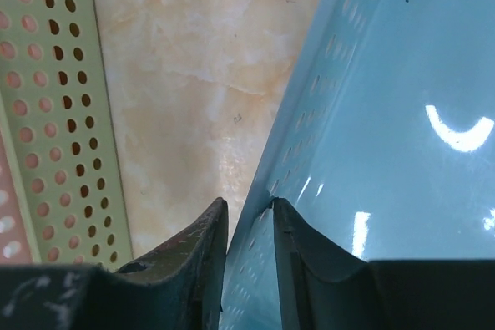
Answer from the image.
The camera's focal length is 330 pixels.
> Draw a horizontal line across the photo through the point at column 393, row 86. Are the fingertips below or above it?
below
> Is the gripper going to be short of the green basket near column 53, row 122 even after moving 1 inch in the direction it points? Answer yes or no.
yes
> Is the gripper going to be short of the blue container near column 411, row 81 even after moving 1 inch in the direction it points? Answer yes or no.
yes
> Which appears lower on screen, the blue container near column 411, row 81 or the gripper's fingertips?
the gripper's fingertips
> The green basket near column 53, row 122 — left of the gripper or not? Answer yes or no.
yes
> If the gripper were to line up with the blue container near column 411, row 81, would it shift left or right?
right
